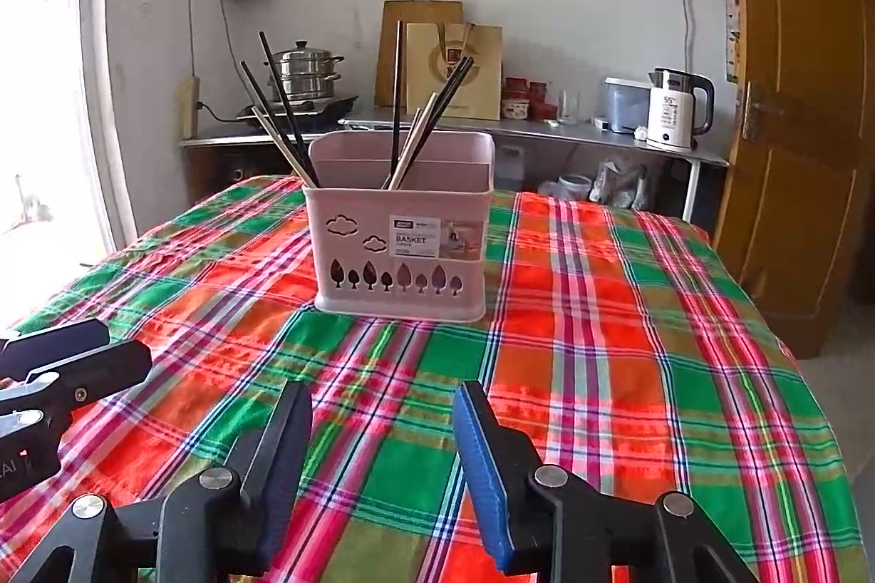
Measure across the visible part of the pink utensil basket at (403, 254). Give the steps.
Real size: about 13.8 cm
Edge pixels: (308, 218), (487, 228)
Size in the image = sqrt((487 - 308)^2 + (228 - 218)^2) = 179 px
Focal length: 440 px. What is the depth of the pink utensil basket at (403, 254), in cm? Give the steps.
Depth = focal length * real size / size in the image = 440 * 13.8 / 179 = 33.9 cm
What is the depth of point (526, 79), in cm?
143.1
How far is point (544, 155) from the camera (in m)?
1.520
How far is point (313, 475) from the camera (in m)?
0.224
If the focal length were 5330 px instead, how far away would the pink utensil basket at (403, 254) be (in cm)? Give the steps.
Depth = focal length * real size / size in the image = 5330 * 13.8 / 179 = 410.9 cm
